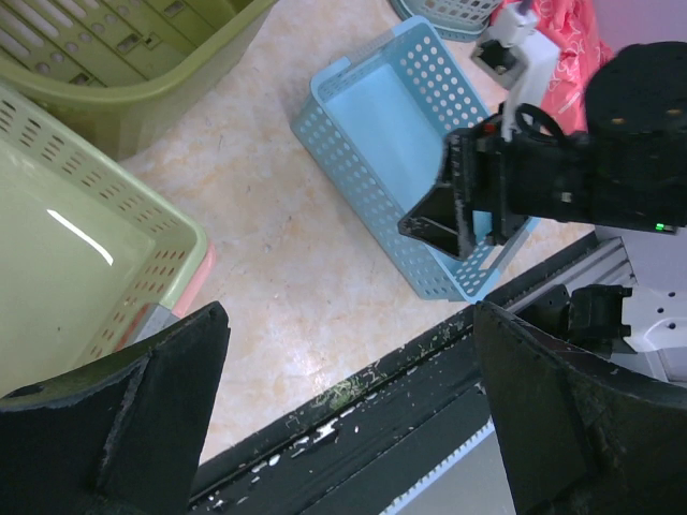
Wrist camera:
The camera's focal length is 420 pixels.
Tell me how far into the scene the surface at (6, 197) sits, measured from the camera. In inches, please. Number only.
12.8
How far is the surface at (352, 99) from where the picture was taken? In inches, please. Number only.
20.7
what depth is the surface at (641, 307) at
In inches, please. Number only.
18.4
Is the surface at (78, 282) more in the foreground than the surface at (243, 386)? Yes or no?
Yes
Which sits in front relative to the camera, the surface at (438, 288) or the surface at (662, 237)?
surface at (438, 288)
